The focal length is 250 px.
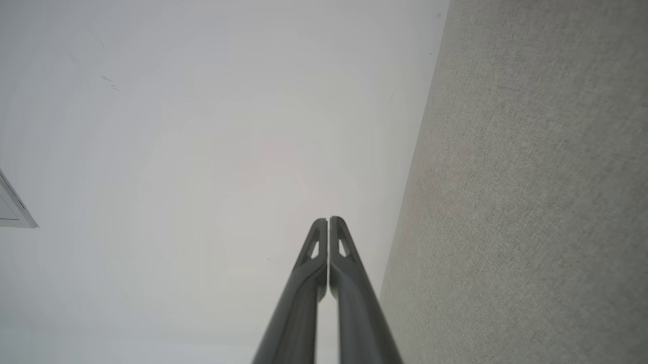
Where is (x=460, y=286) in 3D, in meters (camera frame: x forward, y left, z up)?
(0.240, -0.134, -0.103)

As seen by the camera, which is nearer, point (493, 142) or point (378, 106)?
point (493, 142)

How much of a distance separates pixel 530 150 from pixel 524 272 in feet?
0.27

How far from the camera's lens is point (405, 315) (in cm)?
39.1

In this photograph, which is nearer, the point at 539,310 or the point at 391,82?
the point at 539,310

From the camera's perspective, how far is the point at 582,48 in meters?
0.13

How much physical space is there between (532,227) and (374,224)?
50.3 cm

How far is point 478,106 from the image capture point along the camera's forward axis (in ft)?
0.74

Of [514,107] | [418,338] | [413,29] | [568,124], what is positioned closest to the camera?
[568,124]

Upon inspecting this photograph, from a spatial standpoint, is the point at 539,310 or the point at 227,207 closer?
the point at 539,310

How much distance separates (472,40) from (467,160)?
0.400 feet

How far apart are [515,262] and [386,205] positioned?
0.47 m

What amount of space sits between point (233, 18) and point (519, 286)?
54.5 centimetres

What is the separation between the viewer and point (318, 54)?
0.48 m

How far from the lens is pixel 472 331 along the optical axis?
221 millimetres

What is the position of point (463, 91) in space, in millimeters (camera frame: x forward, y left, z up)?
(254, -145, 92)

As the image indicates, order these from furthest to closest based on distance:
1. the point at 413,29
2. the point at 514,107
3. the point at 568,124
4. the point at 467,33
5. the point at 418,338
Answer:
the point at 413,29 > the point at 418,338 > the point at 467,33 > the point at 514,107 > the point at 568,124

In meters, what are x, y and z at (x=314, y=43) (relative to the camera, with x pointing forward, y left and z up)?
(0.472, 0.015, 0.263)

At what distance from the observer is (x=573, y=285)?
0.13m

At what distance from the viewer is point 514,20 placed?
7.27 inches

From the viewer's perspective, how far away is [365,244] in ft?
2.24

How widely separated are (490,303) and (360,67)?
443 millimetres

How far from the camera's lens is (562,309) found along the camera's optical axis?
0.459 ft
